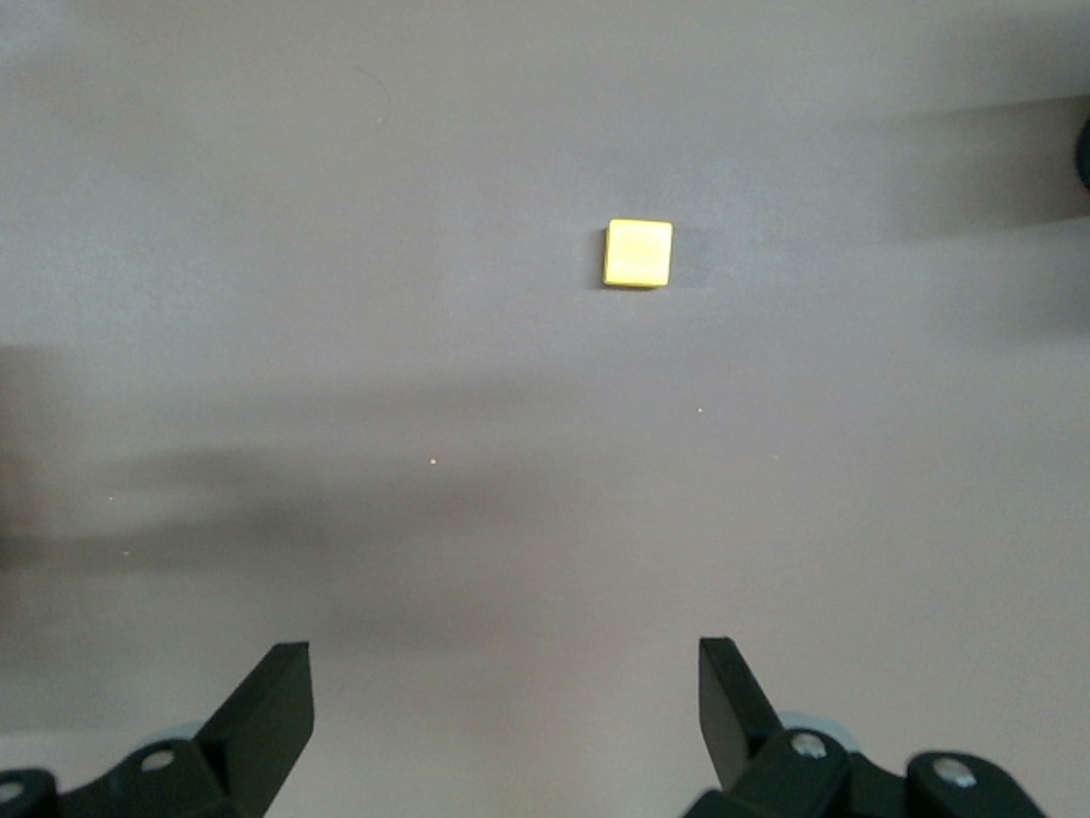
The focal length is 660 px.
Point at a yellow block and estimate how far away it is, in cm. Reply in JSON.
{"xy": [637, 246], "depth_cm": 52.9}
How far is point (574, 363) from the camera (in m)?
0.588
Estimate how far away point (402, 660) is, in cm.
64.0
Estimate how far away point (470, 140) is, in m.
0.561
